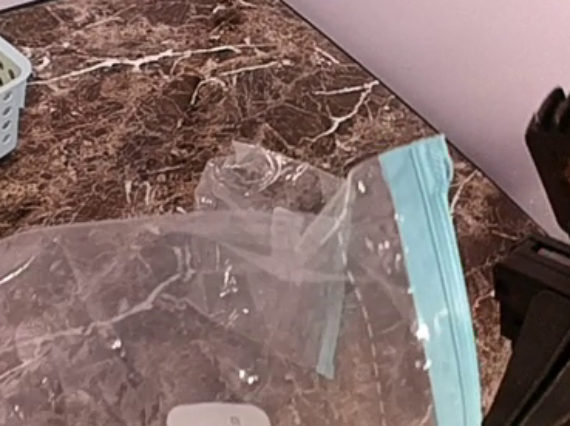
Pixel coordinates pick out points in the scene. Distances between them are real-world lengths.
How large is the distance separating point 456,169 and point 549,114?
523 millimetres

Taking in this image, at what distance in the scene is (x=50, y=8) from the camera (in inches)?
21.25

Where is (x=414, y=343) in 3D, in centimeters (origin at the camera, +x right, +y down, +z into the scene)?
(3.2, 3.3, 12.7)

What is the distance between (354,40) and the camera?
0.77 meters

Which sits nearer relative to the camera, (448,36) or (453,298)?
(453,298)

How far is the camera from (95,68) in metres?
0.50

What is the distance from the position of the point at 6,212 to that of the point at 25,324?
0.10 metres

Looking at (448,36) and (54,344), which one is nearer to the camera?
(54,344)

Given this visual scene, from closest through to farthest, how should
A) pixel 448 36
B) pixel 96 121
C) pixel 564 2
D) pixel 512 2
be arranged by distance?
pixel 96 121 → pixel 564 2 → pixel 512 2 → pixel 448 36

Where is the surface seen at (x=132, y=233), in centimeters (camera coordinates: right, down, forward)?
(-11.8, 1.6, 40.0)

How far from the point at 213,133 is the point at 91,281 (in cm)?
20.2

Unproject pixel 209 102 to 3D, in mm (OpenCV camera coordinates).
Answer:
(-79, -113, 535)

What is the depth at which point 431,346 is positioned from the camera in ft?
0.40

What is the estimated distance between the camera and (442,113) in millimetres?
717

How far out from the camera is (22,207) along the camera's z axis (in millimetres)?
385

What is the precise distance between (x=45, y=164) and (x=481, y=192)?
481 mm

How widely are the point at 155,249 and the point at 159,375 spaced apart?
0.10 meters

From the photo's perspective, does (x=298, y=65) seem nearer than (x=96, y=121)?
No

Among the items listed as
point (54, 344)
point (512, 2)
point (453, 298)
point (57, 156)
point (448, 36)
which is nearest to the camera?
point (453, 298)

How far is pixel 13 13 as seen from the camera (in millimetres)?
513

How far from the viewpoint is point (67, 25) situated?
1.740ft

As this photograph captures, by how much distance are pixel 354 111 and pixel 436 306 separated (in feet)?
1.68

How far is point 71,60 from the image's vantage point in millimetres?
501
